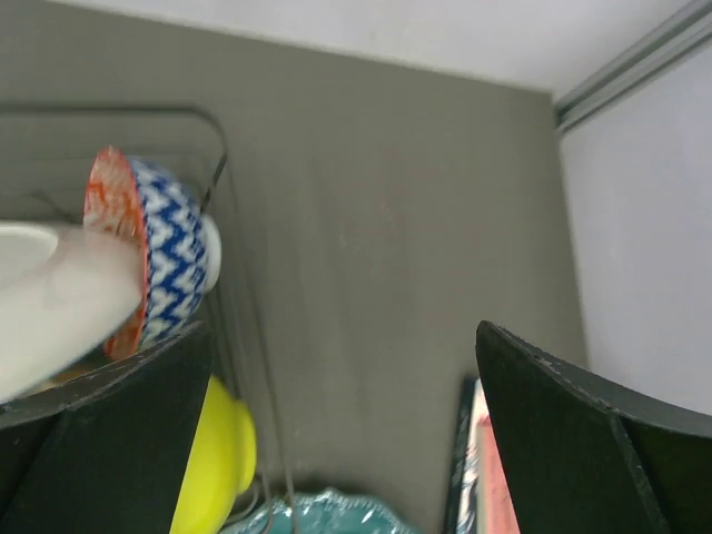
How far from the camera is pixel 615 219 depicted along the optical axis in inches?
18.10

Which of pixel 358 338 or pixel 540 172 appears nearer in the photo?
pixel 358 338

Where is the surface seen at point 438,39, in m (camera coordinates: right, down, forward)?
(0.079, -0.220, 0.411)

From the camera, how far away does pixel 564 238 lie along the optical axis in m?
0.45

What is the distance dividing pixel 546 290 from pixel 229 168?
1.041 ft

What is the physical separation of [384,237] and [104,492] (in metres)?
0.32

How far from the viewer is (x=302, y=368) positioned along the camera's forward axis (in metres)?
0.34

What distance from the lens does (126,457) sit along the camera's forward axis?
0.09 metres

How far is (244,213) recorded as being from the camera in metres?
0.35

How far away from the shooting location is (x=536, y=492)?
102 millimetres

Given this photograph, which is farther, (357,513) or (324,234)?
(324,234)

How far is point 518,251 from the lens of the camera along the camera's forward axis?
427 mm

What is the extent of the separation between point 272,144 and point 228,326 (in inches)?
6.12

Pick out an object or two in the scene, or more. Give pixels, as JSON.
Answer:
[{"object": "white plate", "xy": [45, 294]}, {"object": "red patterned bowl", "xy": [157, 250]}]

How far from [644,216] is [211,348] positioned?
44.5 centimetres

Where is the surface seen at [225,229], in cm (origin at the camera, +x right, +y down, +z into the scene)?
(-10.2, -3.2, 33.9)

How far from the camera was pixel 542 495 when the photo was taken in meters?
0.10

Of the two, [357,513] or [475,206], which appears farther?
[475,206]
